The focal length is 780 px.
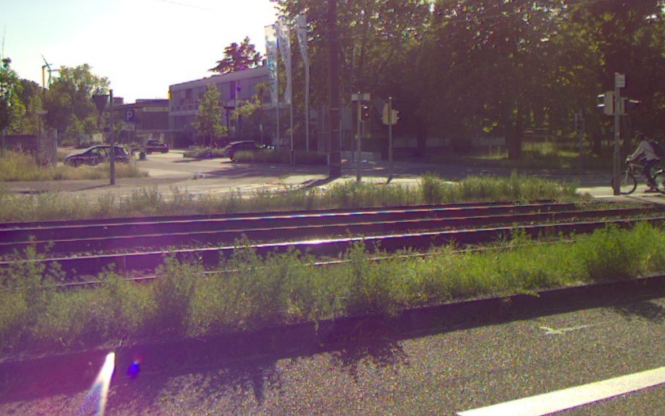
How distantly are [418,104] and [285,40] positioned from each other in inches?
449

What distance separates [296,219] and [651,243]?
20.9 feet

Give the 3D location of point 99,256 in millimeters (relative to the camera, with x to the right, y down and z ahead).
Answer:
(-2647, 535, 8663)

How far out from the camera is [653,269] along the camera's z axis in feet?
27.7

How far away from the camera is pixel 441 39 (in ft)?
160

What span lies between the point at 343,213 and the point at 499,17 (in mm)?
35122

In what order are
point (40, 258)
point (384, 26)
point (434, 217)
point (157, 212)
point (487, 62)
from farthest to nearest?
point (384, 26) > point (487, 62) > point (434, 217) > point (157, 212) > point (40, 258)

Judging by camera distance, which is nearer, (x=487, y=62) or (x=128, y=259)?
(x=128, y=259)

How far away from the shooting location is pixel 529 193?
19576 millimetres

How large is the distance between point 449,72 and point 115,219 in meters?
40.0

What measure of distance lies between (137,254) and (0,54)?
81.9 ft

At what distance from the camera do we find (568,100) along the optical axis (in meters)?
48.1

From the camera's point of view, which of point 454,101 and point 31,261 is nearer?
point 31,261

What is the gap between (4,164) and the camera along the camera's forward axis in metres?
25.9

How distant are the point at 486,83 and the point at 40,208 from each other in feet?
121

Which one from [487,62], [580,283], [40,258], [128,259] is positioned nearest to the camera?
[580,283]

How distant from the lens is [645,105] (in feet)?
190

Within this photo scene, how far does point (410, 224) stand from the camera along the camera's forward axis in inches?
508

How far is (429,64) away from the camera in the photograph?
49.4 m

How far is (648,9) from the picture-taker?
51.3 m

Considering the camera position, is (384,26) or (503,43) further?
(384,26)

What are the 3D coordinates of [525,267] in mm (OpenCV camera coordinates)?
(1743, 502, 7631)

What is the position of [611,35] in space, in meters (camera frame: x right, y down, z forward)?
(17.08, -10.43, 50.82)
